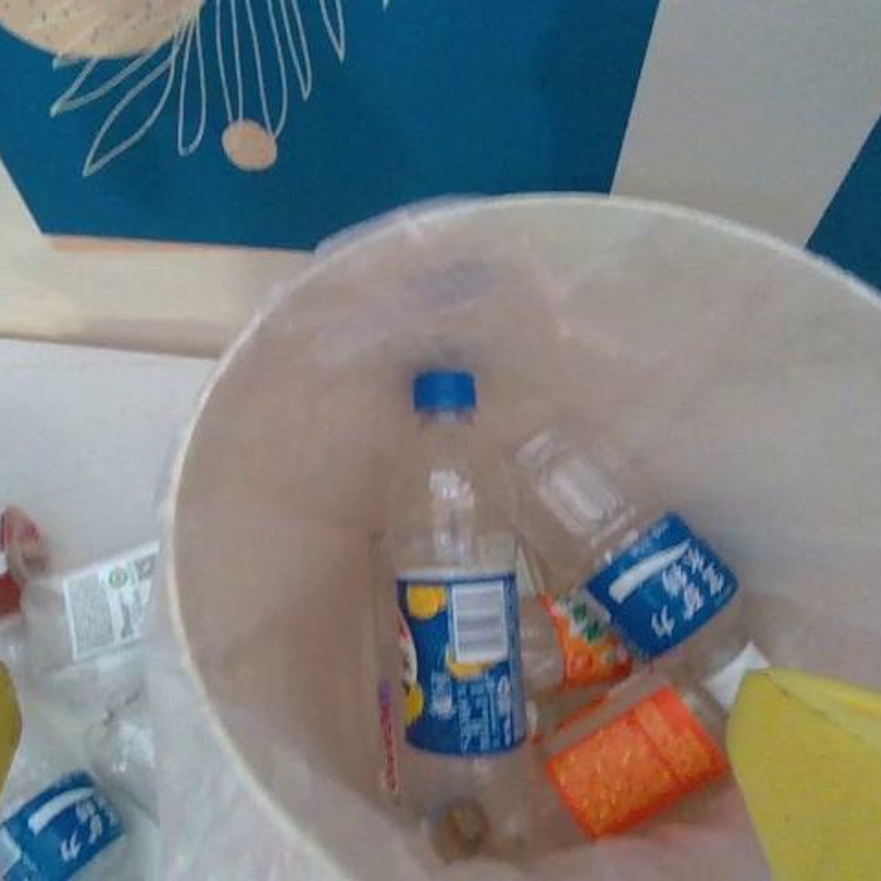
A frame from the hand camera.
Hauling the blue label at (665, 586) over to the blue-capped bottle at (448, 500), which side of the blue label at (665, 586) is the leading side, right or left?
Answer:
left
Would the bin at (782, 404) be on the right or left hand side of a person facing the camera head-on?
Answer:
left
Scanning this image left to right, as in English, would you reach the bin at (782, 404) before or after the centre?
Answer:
after
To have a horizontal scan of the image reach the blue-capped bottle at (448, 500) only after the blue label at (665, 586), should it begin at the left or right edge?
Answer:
right
